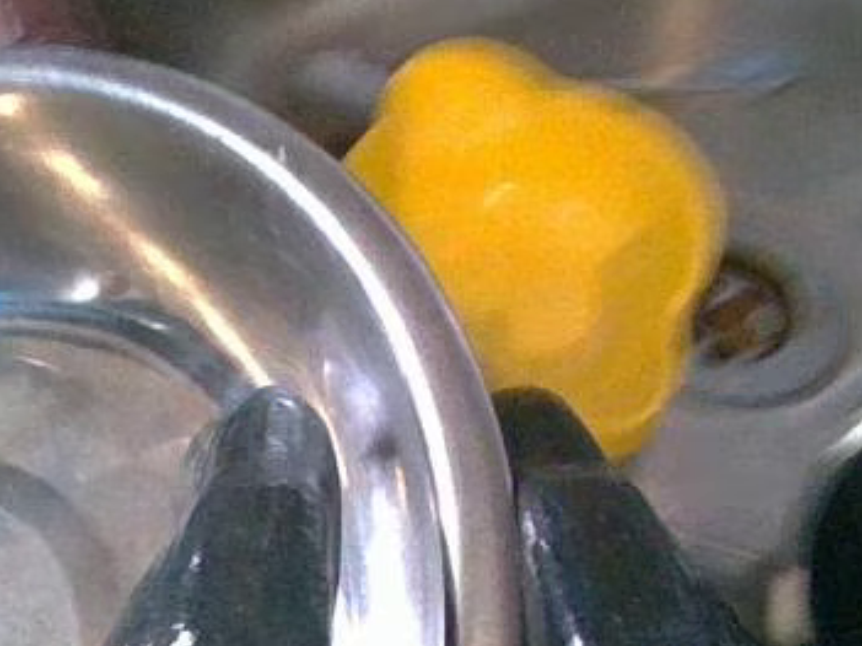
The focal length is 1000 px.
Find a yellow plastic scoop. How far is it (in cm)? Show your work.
Pixel: (563, 214)
Endpoints: (369, 132), (688, 316)
Size in pixels = sqrt((688 - 369)^2 + (316 - 132)^2) = 368 px
Physical size ≈ 11.0 cm
Depth = focal length * physical size / size in pixels = 1000 * 11.0 / 368 = 29.9 cm
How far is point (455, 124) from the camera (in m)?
0.311
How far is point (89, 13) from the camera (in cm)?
21.1
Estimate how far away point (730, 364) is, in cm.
31.8
